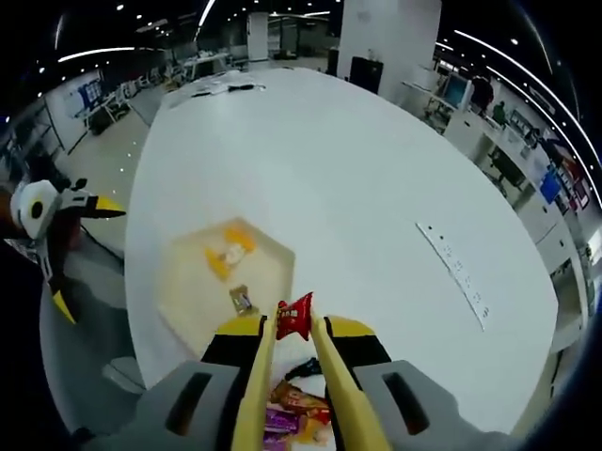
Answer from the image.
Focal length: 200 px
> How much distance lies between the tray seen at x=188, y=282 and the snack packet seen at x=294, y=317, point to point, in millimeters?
That's roughly 229 millimeters.
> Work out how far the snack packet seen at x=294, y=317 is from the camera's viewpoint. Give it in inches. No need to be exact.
Its depth is about 5 inches.
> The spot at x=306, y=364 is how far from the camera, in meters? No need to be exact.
Somewhere near 0.22 meters.
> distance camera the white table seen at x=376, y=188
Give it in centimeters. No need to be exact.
Roughly 41 centimeters.
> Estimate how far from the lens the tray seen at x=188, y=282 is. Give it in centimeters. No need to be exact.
The camera is 27 centimeters from the tray seen at x=188, y=282.
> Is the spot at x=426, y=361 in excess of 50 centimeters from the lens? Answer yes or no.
No
